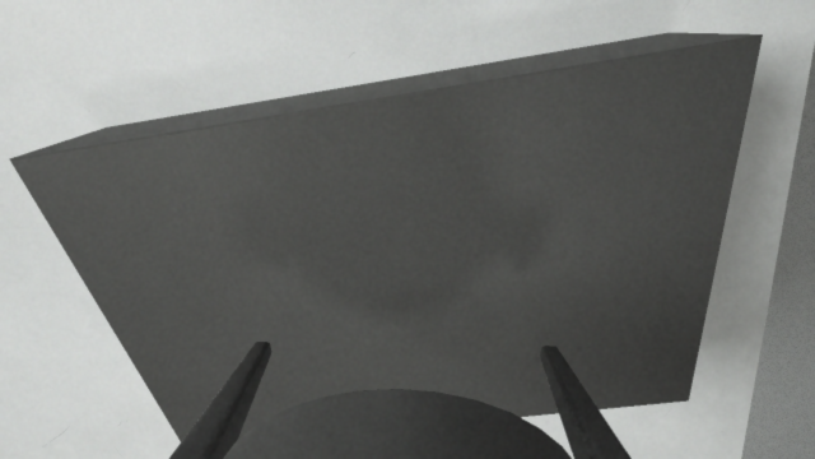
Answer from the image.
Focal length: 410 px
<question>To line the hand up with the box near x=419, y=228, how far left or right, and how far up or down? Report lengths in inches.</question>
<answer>right 0.2in / up 1.0in</answer>
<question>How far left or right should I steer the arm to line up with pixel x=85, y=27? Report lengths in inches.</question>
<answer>left 5.4in</answer>
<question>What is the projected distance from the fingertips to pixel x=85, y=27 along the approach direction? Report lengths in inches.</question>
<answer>approximately 3.5in</answer>
